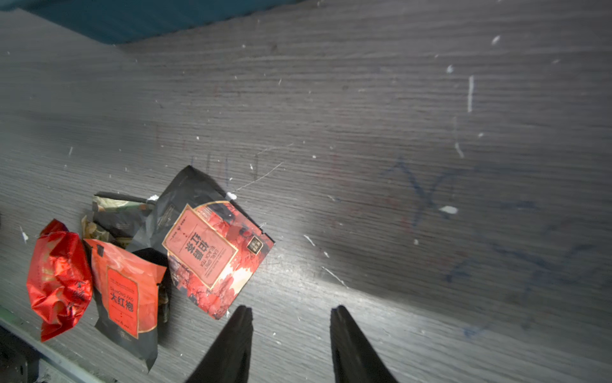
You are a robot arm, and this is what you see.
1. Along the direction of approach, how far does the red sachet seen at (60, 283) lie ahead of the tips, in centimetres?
5.5
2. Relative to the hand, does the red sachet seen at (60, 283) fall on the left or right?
left
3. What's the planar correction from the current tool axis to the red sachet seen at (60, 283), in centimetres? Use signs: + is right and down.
-18.6, 4.6
